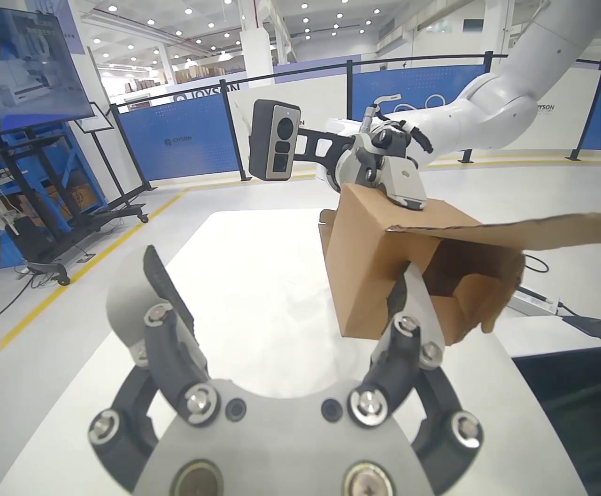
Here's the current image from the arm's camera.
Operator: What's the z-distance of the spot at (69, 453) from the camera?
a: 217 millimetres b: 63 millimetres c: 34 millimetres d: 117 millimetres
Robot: a
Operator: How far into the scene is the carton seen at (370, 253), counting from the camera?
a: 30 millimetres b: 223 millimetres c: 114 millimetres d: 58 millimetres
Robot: c
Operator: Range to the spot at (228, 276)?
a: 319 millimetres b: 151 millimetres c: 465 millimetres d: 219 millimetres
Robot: c
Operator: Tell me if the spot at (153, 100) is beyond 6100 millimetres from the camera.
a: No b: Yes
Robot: a
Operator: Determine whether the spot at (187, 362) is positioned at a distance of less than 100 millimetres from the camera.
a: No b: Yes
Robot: b
